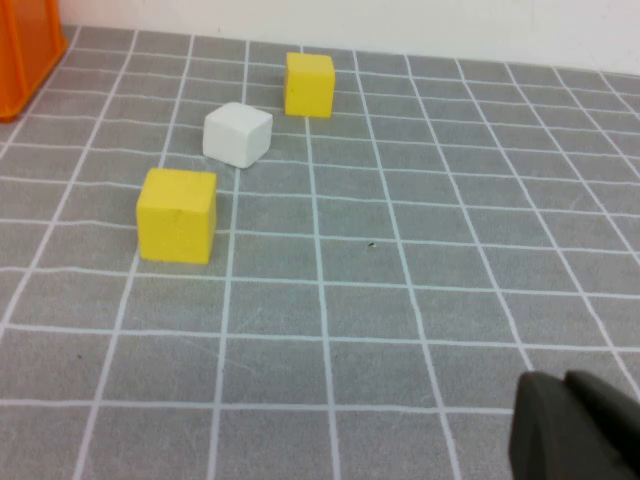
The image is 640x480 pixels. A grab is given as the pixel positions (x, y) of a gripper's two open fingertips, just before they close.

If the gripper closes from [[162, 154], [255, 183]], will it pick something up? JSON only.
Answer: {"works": false, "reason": "misses"}

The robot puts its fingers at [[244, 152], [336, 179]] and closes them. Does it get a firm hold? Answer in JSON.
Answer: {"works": false, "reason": "finger_hits_object"}

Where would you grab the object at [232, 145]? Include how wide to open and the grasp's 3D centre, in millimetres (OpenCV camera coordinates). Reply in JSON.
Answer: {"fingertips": [[183, 159], [297, 139]], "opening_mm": 85, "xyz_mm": [-50, -70, 411]}

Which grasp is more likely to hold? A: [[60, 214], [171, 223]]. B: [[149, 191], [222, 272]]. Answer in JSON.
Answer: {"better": "B", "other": "finger_hits_object"}

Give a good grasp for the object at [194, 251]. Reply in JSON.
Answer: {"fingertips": [[125, 224], [234, 234]]}

